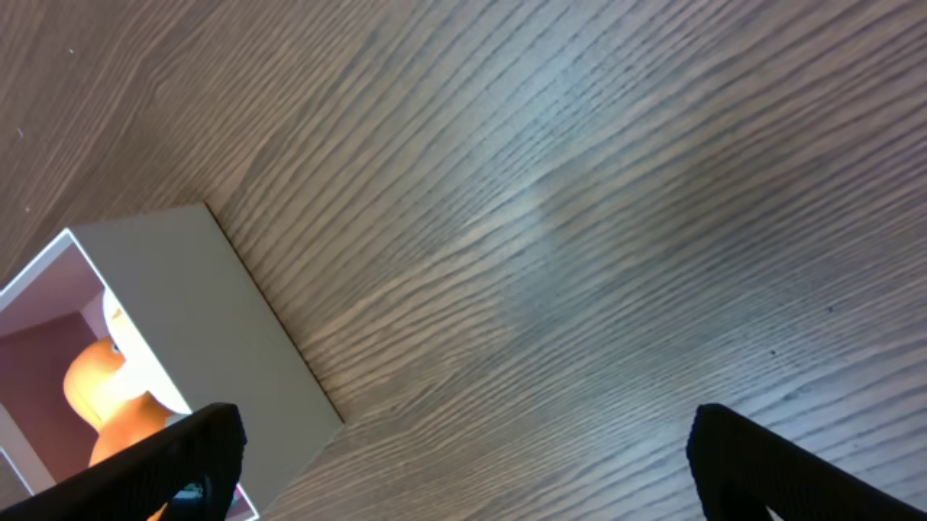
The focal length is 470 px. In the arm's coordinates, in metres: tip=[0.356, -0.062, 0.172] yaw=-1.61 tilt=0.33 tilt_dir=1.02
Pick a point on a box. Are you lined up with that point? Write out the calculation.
Box: at (152, 265)
Going straight down, the gripper lands at: (555, 238)
Gap right in the picture ≈ -0.224 m
Gap up in the picture ≈ -0.018 m
Picture right, in the arm's axes = (cos(yaw), sin(yaw)) = (cos(-1.61), sin(-1.61)) = (-0.039, -0.999)
Picture up, in the arm's axes = (-sin(yaw), cos(yaw)) = (0.999, -0.039)
Move = gap right * picture right + gap up * picture up = -0.224 * (-0.039, -0.999) + (-0.018) * (0.999, -0.039) = (-0.009, 0.224) m
Goal = tip + move = (0.356, -0.062) + (-0.009, 0.224) = (0.347, 0.162) m
Length of the move = sqrt((-0.009)^2 + 0.224^2) = 0.224 m
Lined up (within 0.02 m)? 0.224 >= 0.02, so no
